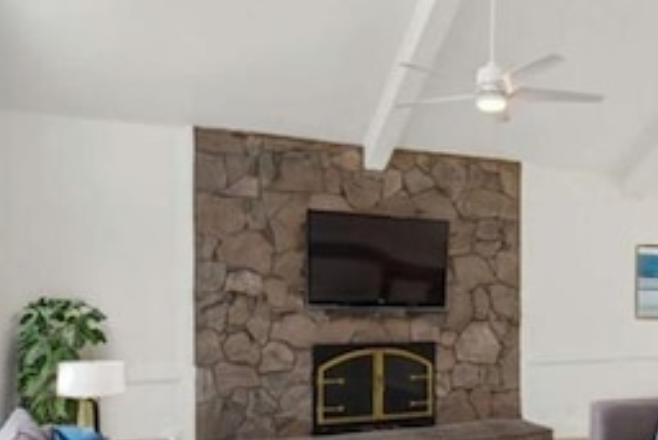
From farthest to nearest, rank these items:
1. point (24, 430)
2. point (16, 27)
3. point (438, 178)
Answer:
point (438, 178), point (16, 27), point (24, 430)

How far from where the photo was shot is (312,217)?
5.97 meters

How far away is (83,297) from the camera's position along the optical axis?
18.2 feet

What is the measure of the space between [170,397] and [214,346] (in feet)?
1.68

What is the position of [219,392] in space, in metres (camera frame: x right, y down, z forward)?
(-0.81, 1.36, 5.61)

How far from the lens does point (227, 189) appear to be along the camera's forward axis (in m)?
5.87

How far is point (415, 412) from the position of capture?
606 centimetres

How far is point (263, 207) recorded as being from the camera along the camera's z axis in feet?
19.4

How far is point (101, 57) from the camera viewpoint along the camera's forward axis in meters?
5.31

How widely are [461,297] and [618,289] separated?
189 centimetres

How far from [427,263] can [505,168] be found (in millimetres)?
1273

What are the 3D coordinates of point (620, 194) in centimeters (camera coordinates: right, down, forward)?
(307, -27, 711)

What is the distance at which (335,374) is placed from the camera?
19.3ft

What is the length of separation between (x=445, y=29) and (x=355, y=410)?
10.1ft

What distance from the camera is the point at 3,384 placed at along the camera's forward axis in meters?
5.13

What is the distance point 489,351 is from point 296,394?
1868 mm

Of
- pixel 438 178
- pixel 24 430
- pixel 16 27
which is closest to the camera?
pixel 24 430

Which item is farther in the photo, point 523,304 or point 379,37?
point 523,304

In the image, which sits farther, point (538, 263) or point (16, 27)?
point (538, 263)

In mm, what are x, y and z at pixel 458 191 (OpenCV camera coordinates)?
(1225, -241, 6489)

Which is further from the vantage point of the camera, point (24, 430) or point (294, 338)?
point (294, 338)

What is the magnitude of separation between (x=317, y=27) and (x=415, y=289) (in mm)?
2285

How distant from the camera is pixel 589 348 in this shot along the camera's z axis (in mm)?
6776
